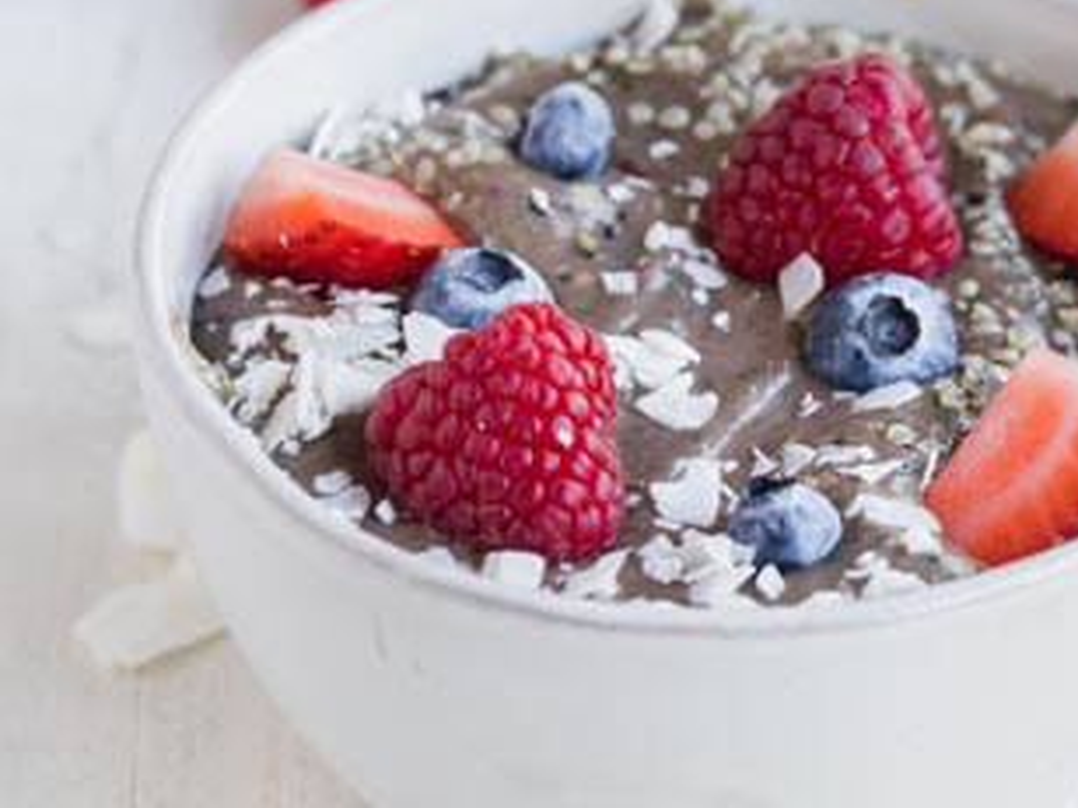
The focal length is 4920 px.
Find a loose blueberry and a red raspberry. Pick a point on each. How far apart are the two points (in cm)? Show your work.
Loose blueberry: at (880, 334), depth: about 44.1 cm
Red raspberry: at (505, 438), depth: about 41.7 cm
Difference across the image: about 3.2 cm
Depth difference = 44.1 - 41.7 = 2.4 cm
Distance = sqrt(difference across the image^2 + depth difference^2) = sqrt(3.2^2 + 2.4^2) = 4.0 cm
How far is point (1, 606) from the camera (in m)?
0.48
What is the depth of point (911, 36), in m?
0.49
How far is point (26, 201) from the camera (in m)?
0.53
